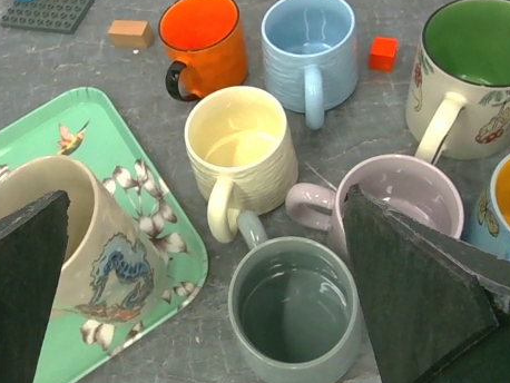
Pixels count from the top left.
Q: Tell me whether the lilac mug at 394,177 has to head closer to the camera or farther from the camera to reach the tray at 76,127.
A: farther
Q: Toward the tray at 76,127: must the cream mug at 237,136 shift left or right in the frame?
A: left
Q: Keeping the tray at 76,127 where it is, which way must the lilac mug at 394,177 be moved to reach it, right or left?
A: left
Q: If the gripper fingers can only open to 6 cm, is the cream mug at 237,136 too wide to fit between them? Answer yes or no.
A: yes
